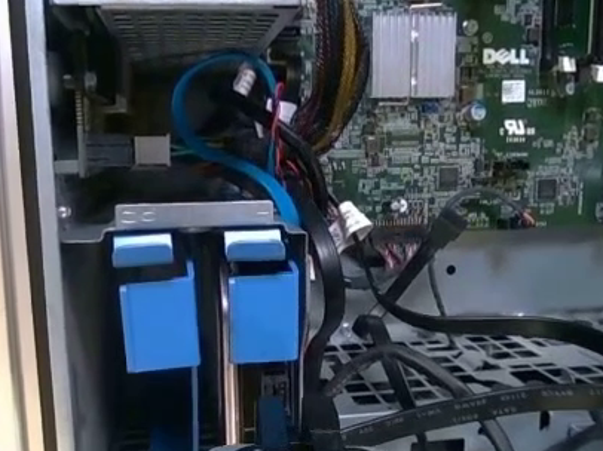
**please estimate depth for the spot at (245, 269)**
From where the picture was taken, the spot at (245, 269) is about 0.168 m away.

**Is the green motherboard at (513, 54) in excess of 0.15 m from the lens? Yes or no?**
Yes

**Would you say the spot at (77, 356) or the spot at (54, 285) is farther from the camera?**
Of the pair the spot at (77, 356) and the spot at (54, 285), the one farther out is the spot at (77, 356).

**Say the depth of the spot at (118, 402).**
From the lens, the spot at (118, 402) is about 0.275 m away.

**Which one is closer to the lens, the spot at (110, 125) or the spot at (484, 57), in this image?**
Of the spot at (110, 125) and the spot at (484, 57), the camera is closer to the spot at (110, 125).

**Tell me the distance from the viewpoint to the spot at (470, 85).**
Seen from the camera, the spot at (470, 85) lies at a depth of 0.317 m.

